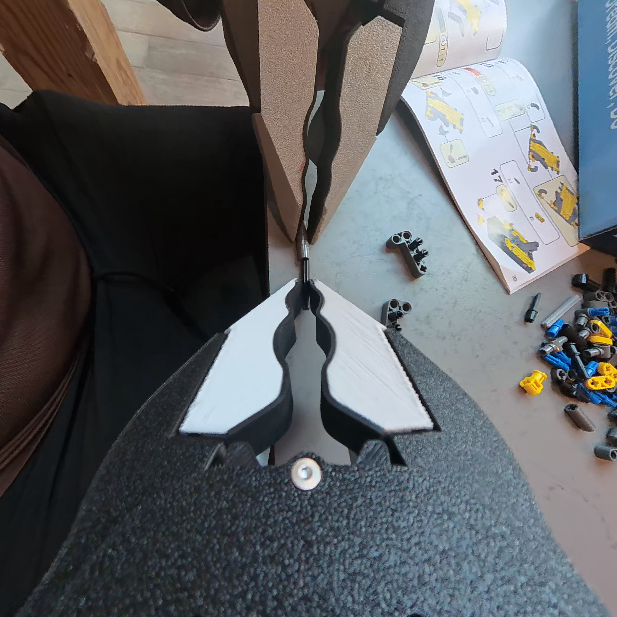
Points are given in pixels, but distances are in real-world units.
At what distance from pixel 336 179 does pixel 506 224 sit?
14.4cm

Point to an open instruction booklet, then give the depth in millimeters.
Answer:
[494,160], 199 millimeters

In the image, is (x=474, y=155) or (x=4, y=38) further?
(x=4, y=38)

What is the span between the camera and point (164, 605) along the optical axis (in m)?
0.04

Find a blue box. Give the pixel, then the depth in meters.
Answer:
[597, 117], 0.212 meters

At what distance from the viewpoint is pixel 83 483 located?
18.2cm

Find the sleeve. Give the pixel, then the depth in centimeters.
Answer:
(303, 249), 15.5 centimeters

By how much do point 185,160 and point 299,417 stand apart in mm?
289

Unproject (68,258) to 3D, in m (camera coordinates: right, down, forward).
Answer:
(-0.191, -0.040, 0.206)

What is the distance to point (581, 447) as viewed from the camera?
0.539 feet

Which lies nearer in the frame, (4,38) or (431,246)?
(431,246)

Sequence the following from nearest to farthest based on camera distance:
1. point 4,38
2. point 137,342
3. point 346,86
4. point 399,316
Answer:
point 346,86, point 399,316, point 137,342, point 4,38

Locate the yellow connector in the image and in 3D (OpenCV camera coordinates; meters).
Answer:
[533, 382], at (0.140, 0.046, 0.161)

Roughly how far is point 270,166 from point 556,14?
0.38 m

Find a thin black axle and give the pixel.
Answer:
(304,293)

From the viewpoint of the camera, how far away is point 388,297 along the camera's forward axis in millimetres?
165

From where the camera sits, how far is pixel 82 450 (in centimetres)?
18.9

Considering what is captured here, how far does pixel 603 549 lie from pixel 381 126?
0.27 metres

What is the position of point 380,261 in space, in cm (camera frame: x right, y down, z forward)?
(4.7, -3.1, 16.9)

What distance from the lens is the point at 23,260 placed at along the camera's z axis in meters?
0.17

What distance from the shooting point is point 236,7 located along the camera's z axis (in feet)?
0.31

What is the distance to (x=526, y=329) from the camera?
17.7 centimetres
